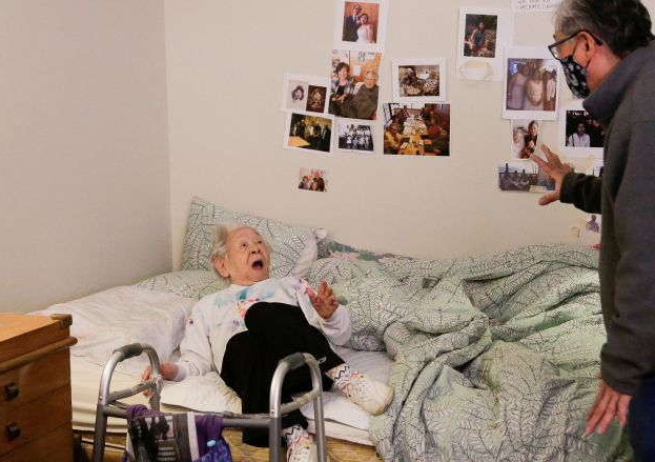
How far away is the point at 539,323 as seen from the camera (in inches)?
113

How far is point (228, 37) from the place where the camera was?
3840 mm

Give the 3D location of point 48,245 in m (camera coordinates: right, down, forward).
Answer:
(-0.95, 0.05, 3.24)

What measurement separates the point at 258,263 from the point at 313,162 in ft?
2.85

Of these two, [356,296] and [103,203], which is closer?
[356,296]

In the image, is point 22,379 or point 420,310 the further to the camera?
point 420,310

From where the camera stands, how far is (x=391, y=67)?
12.0ft

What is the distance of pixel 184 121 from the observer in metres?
3.94

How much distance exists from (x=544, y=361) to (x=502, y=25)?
1516mm

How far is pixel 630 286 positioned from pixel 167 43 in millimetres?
2720

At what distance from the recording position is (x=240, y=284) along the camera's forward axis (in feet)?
9.84

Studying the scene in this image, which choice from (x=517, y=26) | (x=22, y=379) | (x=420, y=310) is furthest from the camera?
(x=517, y=26)

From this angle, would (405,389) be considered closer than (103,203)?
Yes

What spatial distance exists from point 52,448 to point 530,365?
120 centimetres

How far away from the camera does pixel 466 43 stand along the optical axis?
354 cm

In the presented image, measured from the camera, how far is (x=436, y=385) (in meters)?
2.46

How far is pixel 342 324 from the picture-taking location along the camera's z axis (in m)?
2.87

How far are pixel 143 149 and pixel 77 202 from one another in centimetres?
49

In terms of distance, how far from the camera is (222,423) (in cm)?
200

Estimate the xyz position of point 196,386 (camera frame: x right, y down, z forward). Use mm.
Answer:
(-357, 423, 2563)

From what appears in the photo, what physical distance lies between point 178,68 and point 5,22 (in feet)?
3.24

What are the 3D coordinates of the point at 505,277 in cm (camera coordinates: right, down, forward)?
(61, 16, 322)

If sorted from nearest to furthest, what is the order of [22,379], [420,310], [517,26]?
1. [22,379]
2. [420,310]
3. [517,26]
